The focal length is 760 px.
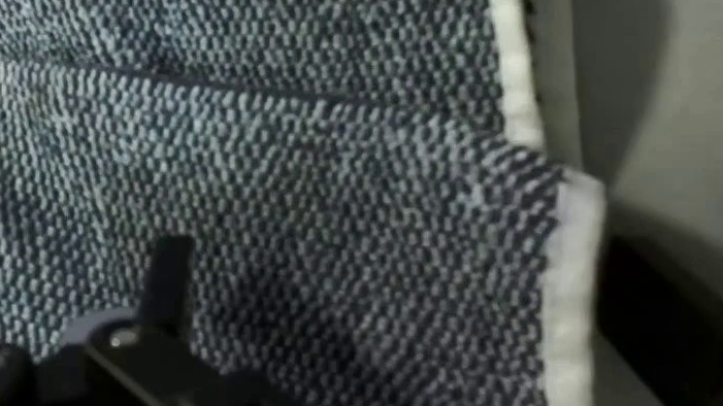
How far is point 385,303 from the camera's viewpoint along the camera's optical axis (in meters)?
0.155

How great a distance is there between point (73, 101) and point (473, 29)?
9.3cm

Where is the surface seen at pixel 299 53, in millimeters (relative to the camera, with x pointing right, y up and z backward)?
(-14, 35, -174)

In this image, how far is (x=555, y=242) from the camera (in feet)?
0.459

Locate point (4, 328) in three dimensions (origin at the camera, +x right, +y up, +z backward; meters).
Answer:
(-0.087, -0.031, -0.176)

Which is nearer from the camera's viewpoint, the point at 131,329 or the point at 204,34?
the point at 131,329

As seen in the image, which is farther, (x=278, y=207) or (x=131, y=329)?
(x=278, y=207)

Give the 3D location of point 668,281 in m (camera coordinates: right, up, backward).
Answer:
(0.054, -0.014, -0.145)

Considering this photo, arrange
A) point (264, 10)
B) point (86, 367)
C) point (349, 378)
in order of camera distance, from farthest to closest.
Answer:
point (264, 10)
point (349, 378)
point (86, 367)

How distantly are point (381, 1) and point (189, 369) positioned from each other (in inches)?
3.77

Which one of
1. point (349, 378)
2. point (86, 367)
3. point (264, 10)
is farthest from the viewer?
point (264, 10)

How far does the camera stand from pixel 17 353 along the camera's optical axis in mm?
105

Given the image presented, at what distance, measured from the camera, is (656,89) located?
16.6 cm

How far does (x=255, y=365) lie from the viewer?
0.531ft

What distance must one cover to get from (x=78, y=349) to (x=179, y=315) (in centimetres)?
1.7

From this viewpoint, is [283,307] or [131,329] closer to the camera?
[131,329]

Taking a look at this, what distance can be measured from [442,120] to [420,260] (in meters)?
0.029

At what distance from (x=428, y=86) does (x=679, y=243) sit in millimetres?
61

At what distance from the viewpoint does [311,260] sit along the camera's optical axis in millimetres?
160

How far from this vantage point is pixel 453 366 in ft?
0.485

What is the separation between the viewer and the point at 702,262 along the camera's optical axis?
0.168 metres

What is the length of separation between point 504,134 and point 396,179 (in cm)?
2.5

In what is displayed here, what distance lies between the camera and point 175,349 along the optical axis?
0.364 ft
